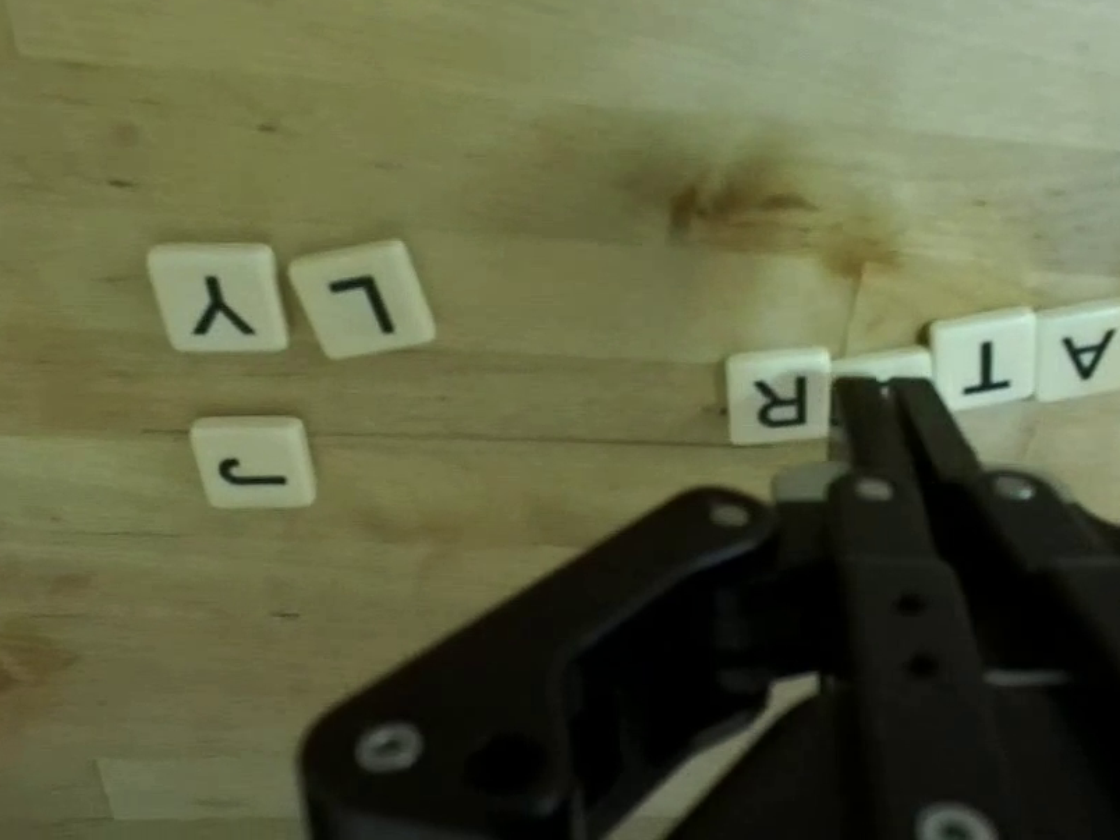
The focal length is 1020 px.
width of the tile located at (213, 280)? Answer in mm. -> Around 19 millimeters.
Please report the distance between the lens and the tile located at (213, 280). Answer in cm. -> Around 16.4 centimeters.
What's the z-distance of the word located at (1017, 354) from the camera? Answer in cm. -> Around 18.5 centimeters.
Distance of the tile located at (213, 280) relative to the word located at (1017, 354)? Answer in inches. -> Around 5.4 inches.
